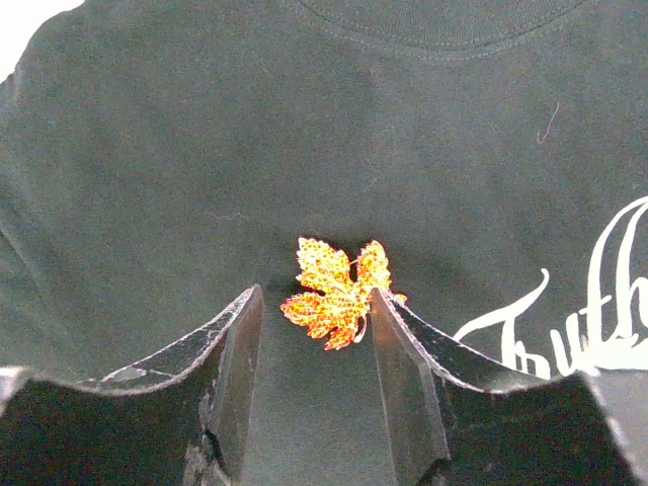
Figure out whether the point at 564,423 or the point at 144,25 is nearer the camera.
point at 564,423
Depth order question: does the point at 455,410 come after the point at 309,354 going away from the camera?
no
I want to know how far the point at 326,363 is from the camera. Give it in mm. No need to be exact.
154
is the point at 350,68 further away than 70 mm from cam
yes
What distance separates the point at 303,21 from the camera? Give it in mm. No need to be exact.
155
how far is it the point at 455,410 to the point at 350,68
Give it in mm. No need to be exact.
134
